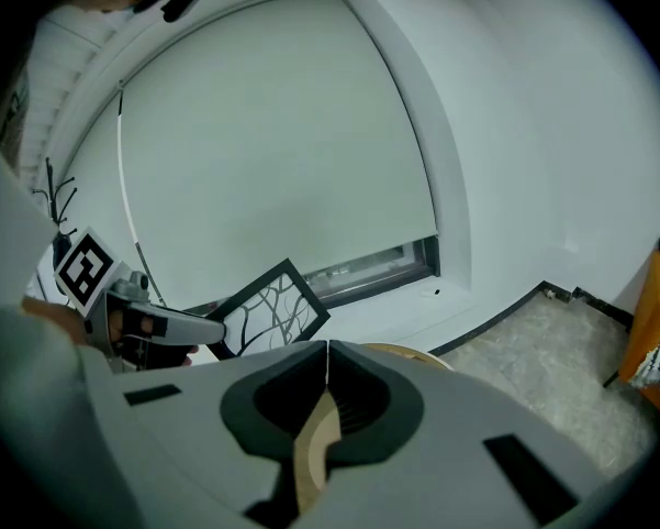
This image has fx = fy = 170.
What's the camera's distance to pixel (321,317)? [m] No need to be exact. The depth is 0.24 meters.
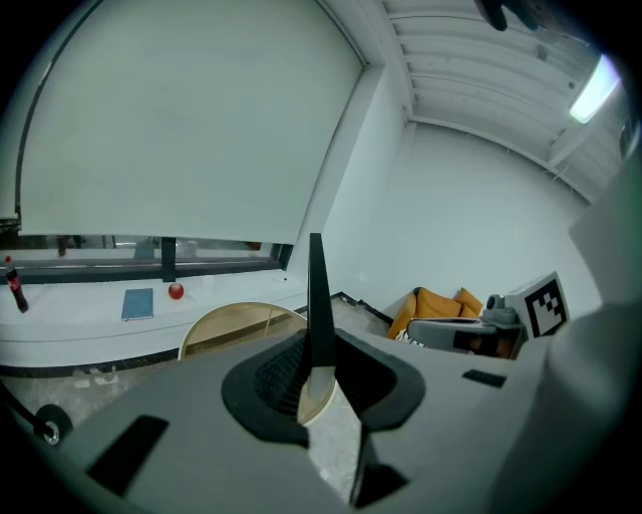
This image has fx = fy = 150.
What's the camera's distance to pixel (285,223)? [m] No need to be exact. The depth is 1.07 meters.
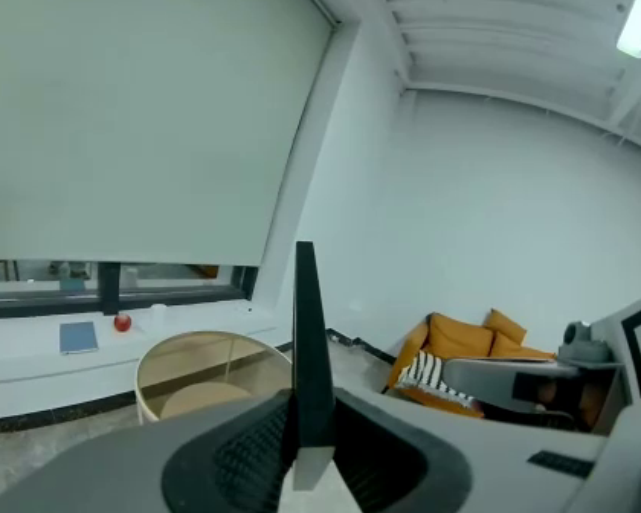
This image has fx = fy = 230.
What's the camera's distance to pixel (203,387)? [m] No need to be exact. The depth is 0.90 meters.
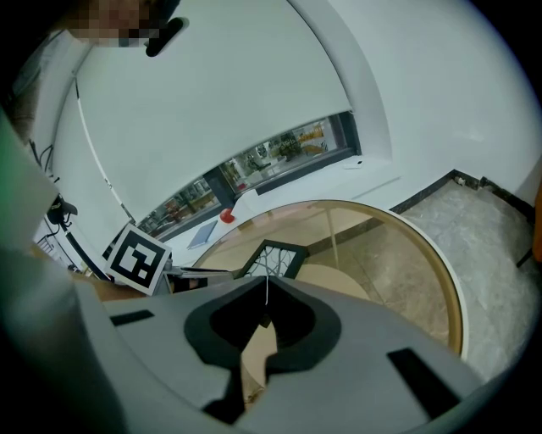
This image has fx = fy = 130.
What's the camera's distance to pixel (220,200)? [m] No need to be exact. The depth is 0.77 meters.
